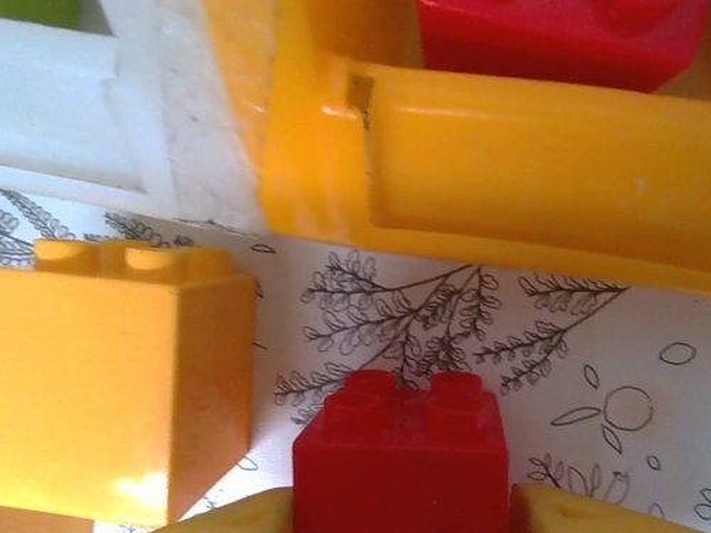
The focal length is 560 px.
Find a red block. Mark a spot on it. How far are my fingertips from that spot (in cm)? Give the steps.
Where the fingertips would meet: at (409, 510), depth ~ 9.3 cm
Red block: at (598, 23), depth ~ 5.9 cm
Ahead = object depth - fingertip depth = 5.9 - 9.3 = -3.4 cm
Right of the fingertips ~ 2.0 cm
Down from the fingertips ~ -6.5 cm
Distance = sqrt(ahead**2 + right**2 + down**2) = sqrt((-3.4)**2 + 2.0**2 + (-6.5)**2) = 7.6 cm
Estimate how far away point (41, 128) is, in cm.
7.0
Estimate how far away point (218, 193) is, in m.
0.07
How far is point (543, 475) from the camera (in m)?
0.11
